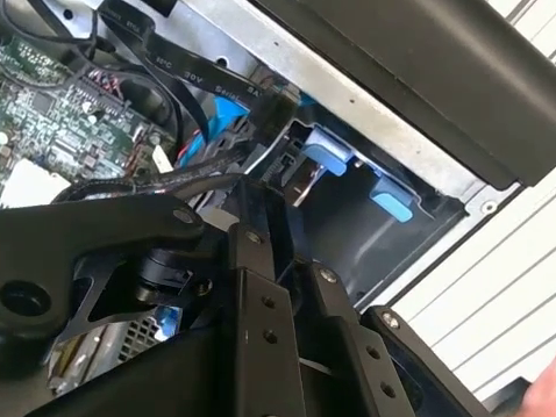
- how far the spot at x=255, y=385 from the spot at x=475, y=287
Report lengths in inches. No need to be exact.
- Approx. 14 inches
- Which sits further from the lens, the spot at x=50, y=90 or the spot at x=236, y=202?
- The spot at x=50, y=90
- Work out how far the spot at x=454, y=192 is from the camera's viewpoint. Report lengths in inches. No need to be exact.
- Approx. 6 inches
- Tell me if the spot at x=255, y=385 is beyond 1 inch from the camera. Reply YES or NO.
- YES
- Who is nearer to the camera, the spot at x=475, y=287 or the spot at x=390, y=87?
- The spot at x=390, y=87
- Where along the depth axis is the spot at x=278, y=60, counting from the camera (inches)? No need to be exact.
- Approx. 5 inches
